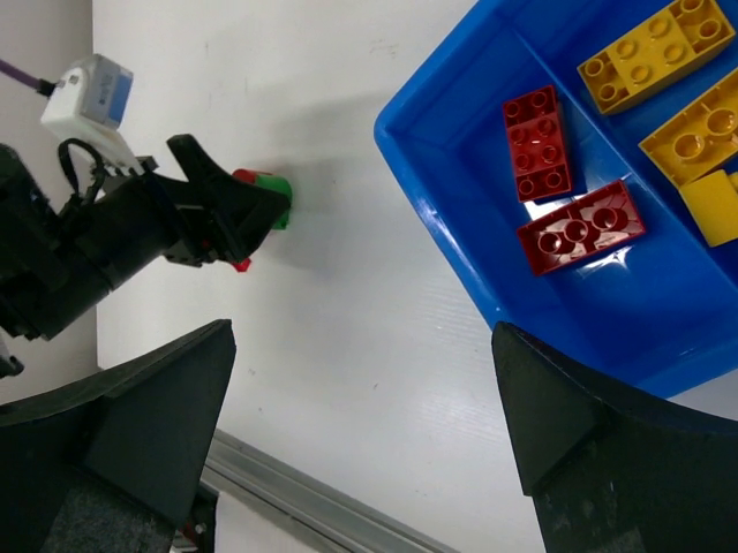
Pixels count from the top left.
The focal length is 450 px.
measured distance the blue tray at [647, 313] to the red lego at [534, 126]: 12.6 cm
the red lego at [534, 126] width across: 3.1 cm
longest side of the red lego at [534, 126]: 6.2 cm
